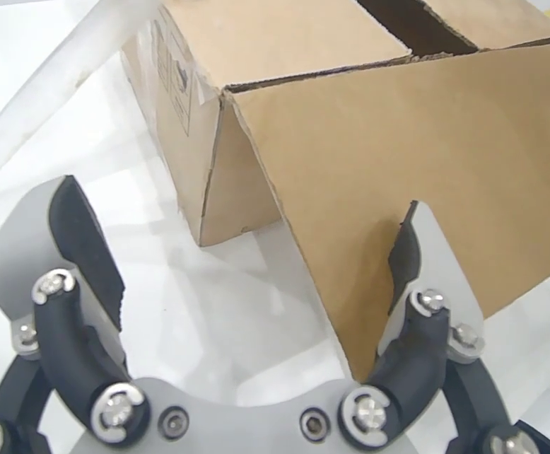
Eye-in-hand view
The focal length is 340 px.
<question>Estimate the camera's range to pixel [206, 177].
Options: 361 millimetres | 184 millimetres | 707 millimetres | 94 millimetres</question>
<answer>184 millimetres</answer>
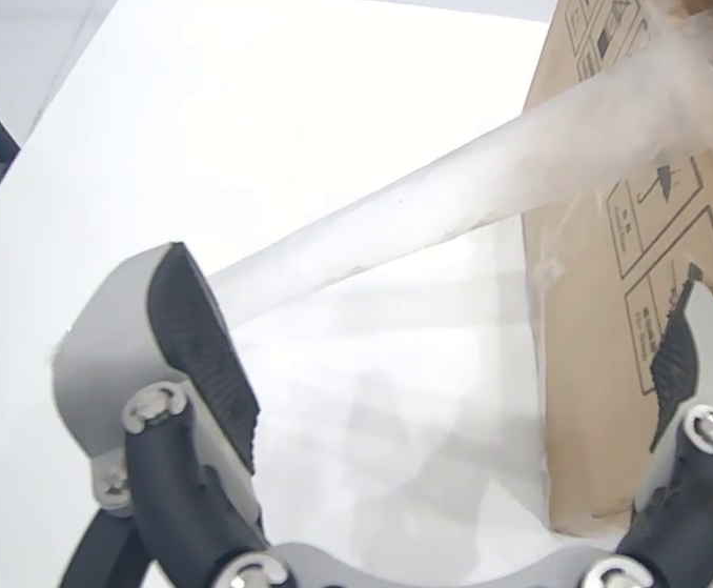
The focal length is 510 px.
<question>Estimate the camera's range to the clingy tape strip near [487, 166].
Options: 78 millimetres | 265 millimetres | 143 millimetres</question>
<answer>143 millimetres</answer>
